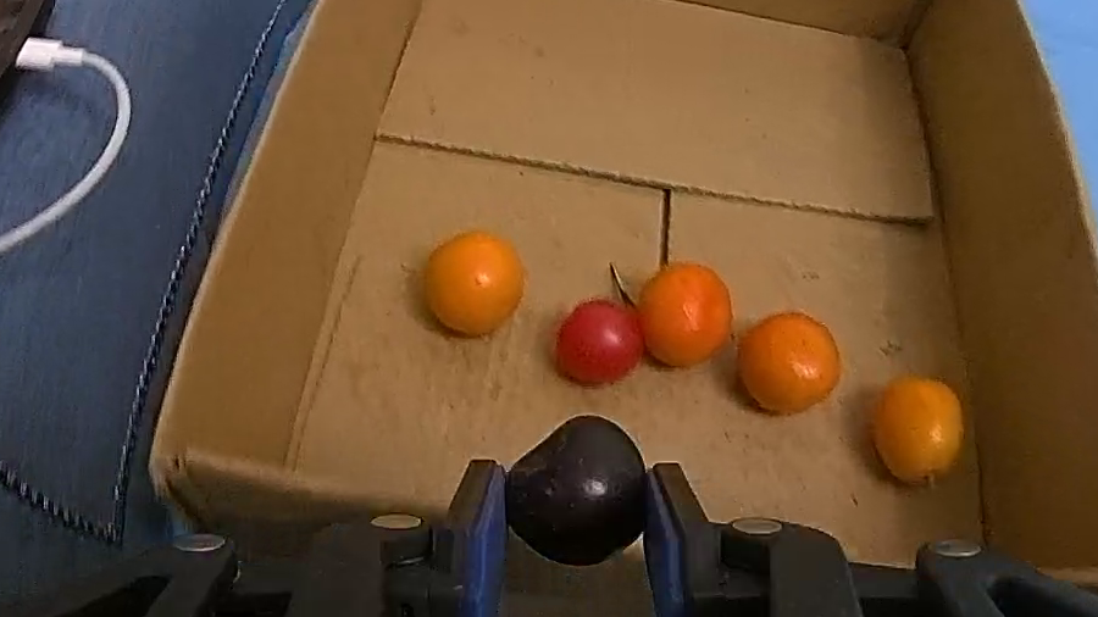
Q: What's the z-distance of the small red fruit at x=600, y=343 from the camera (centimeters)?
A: Approximately 33.2cm.
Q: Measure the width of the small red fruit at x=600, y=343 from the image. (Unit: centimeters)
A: Approximately 3.2cm.
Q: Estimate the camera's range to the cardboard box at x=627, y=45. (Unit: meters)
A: Approximately 0.456m.
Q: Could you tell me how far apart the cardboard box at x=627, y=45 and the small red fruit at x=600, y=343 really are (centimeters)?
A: Approximately 18.9cm.
